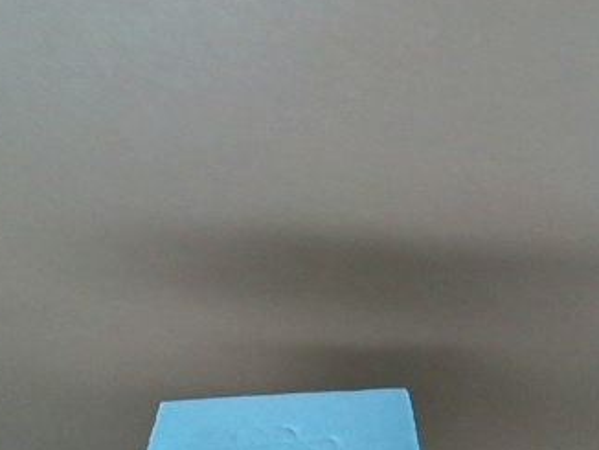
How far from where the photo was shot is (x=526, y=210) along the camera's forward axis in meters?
0.322

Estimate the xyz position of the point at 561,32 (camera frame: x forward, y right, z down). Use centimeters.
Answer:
(30.8, 11.4, -8.4)

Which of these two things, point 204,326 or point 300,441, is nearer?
point 300,441

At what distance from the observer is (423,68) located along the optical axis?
30.8cm

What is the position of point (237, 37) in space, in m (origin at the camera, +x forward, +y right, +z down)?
(0.303, -0.025, -0.078)

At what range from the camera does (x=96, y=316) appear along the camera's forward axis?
1.057ft

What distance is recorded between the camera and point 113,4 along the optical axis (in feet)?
0.978

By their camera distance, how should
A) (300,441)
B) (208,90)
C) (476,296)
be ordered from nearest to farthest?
1. (300,441)
2. (208,90)
3. (476,296)

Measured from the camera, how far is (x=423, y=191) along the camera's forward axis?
0.318 metres

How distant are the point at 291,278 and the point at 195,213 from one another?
51 mm

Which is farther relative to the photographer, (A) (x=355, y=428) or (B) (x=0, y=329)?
(B) (x=0, y=329)

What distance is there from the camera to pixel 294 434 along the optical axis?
6.02 inches

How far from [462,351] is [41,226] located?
0.654 ft

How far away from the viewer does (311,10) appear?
0.990 ft

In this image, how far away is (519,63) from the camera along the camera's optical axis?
0.310m

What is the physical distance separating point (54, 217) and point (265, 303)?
0.099 meters

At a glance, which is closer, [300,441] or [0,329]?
[300,441]

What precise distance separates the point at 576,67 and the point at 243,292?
0.179m

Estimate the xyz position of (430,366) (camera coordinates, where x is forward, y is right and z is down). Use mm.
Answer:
(335, 63, 68)

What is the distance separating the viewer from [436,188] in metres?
0.318

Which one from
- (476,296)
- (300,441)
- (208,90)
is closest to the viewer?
(300,441)

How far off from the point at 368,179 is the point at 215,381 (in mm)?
117

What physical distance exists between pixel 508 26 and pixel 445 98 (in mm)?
40
